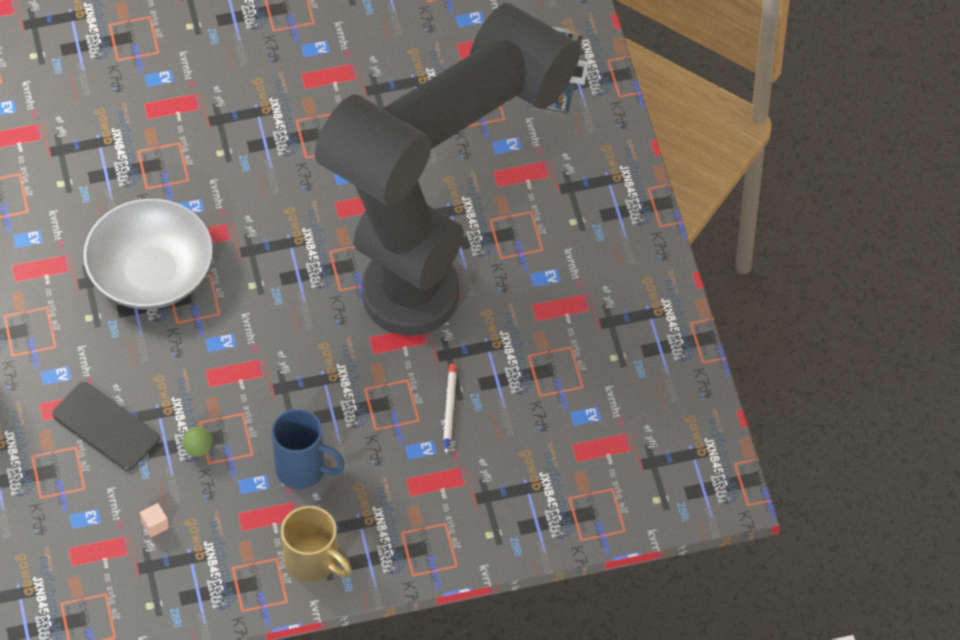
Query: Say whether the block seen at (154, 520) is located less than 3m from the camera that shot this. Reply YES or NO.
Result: NO
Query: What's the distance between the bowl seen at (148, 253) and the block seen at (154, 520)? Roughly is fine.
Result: Approx. 0.5m
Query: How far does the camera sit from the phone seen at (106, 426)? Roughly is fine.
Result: Approx. 5.3m
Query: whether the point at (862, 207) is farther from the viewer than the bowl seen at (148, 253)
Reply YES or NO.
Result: YES
